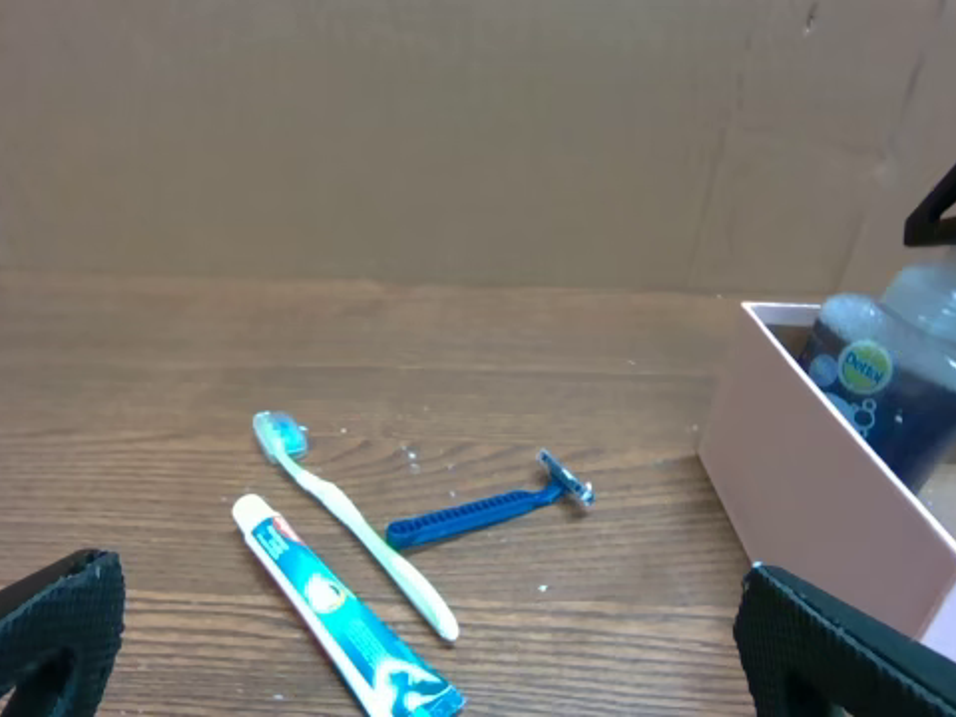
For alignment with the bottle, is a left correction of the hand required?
No
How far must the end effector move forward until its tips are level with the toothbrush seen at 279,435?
Approximately 25.4cm
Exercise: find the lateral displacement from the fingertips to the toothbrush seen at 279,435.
Left by 8.7cm
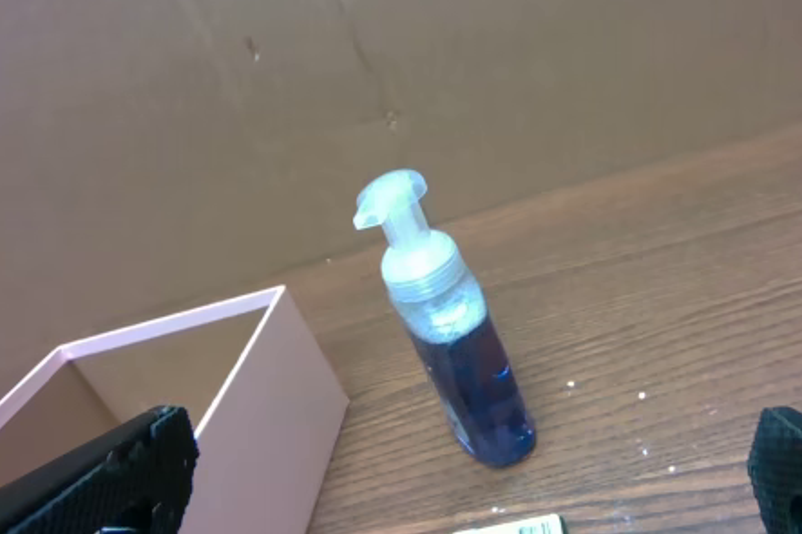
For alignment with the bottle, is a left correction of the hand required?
Yes
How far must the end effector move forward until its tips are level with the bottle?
Approximately 17.6cm
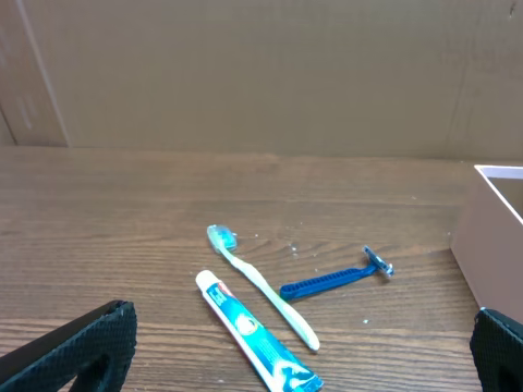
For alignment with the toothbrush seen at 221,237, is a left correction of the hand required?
Yes
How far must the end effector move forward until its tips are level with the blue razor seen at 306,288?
Approximately 18.5cm
